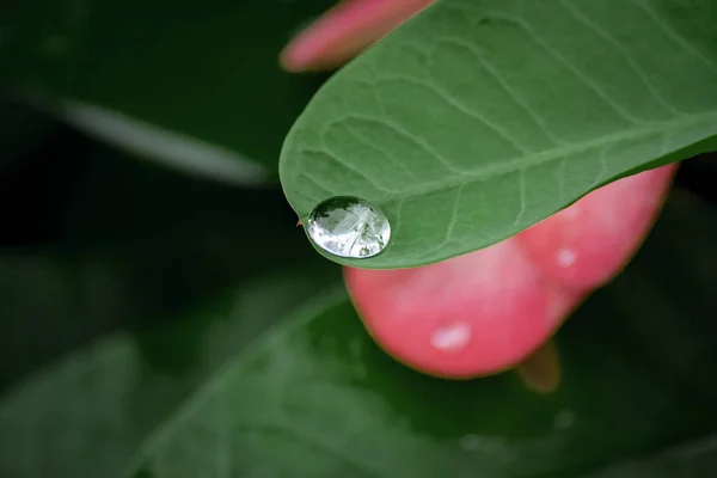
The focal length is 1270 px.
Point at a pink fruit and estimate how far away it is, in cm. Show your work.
Position in the image: (507, 285)
Edge pixels: (380, 344), (667, 189)
Size in pixels = sqrt((667 - 380)^2 + (344 - 189)^2) = 326 px
True size ≈ 2.6 cm
Distance = focal length * true size / size in pixels = 1270 * 2.6 / 326 = 10.1 cm
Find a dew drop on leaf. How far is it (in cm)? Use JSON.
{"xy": [349, 227], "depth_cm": 8.5}
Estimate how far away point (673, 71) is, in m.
0.088
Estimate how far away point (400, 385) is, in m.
0.121
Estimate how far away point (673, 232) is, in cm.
12.4
